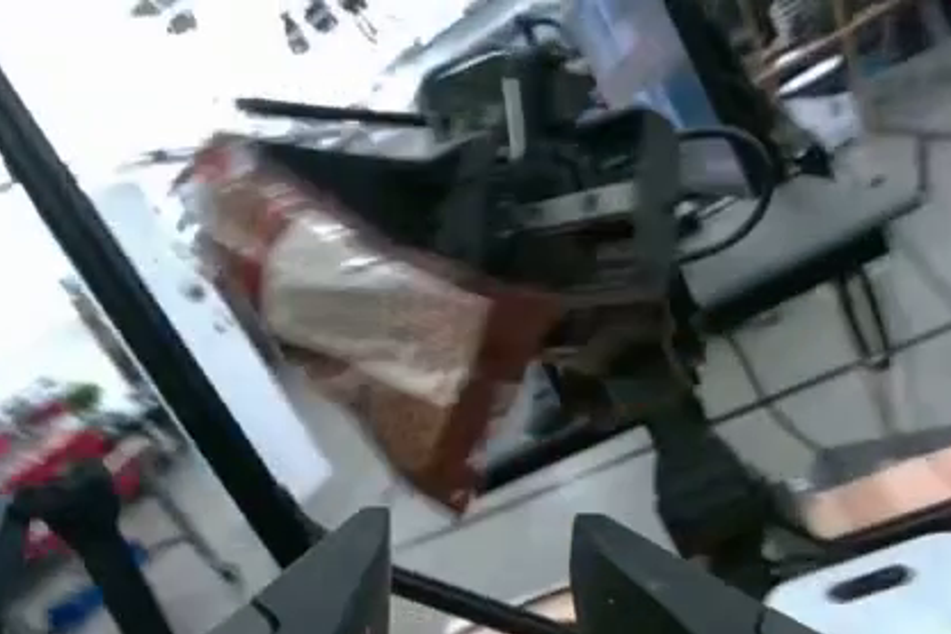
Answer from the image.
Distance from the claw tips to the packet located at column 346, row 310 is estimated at 10.0 centimeters.
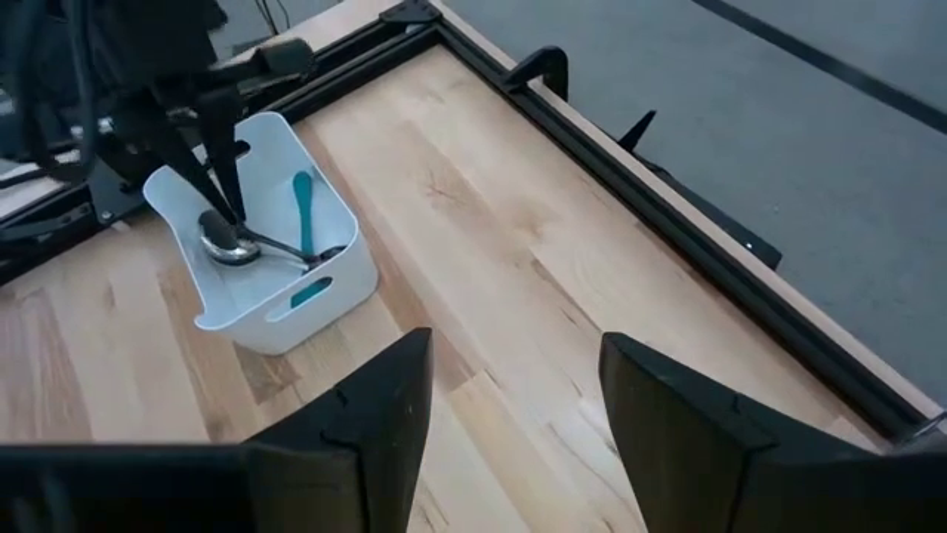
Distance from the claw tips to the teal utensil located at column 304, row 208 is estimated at 41.2 centimeters.
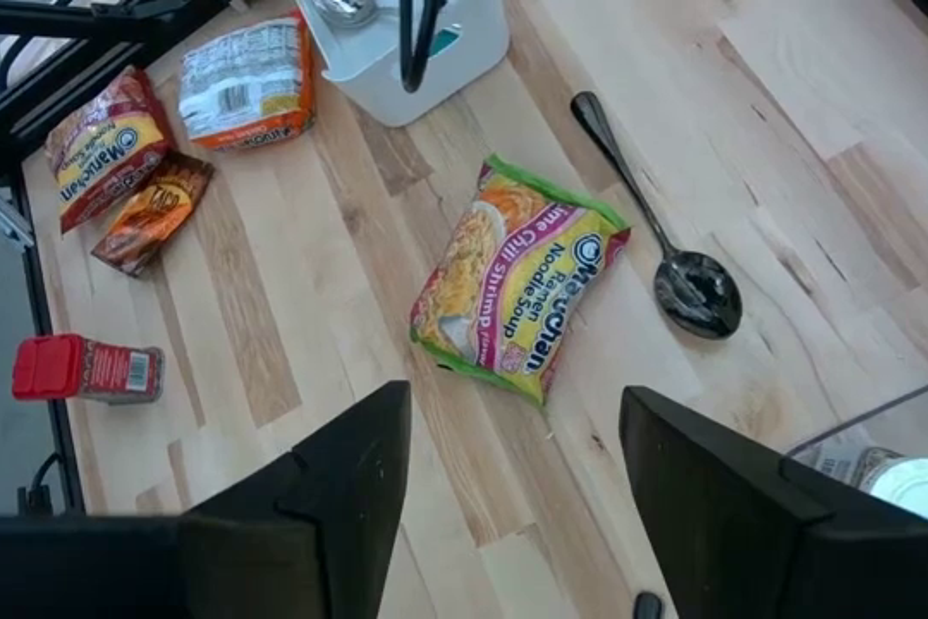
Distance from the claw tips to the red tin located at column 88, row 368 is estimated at 43.0 centimeters.
